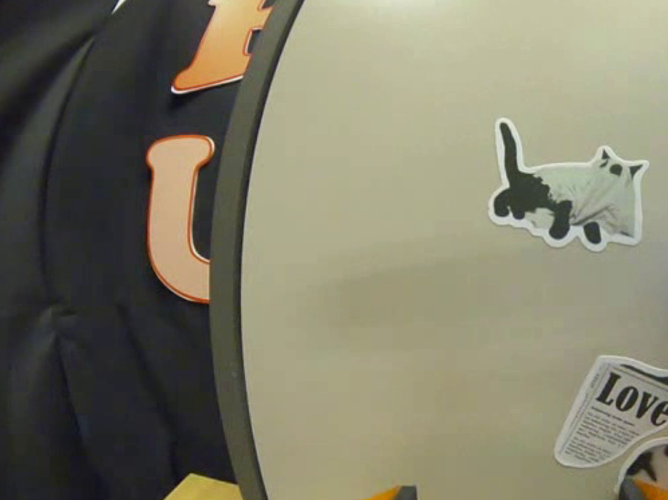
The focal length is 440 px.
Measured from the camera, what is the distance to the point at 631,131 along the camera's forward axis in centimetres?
9.3

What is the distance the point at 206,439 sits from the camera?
67.9cm

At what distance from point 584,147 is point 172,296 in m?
0.669

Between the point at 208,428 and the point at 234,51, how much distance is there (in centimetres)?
69.6

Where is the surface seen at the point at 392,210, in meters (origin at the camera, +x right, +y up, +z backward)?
(0.016, 0.013, -0.122)

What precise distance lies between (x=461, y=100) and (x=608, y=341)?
0.295 feet

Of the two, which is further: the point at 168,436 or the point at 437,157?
the point at 168,436

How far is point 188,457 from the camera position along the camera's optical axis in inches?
27.86

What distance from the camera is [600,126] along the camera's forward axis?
3.79 inches

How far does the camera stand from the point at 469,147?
0.112 metres

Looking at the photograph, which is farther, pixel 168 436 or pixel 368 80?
pixel 168 436

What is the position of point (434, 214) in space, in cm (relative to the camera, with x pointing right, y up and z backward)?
(2.8, 1.1, -11.7)

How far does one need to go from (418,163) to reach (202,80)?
2.182 ft

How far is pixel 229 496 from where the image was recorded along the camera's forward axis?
630 mm

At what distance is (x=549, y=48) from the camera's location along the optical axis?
10.2cm

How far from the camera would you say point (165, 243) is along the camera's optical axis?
2.140 feet

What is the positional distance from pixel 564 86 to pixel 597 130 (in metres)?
0.018

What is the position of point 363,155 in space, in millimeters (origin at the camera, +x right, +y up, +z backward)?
(7, 31, -125)

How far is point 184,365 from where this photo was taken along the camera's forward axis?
67.1 centimetres
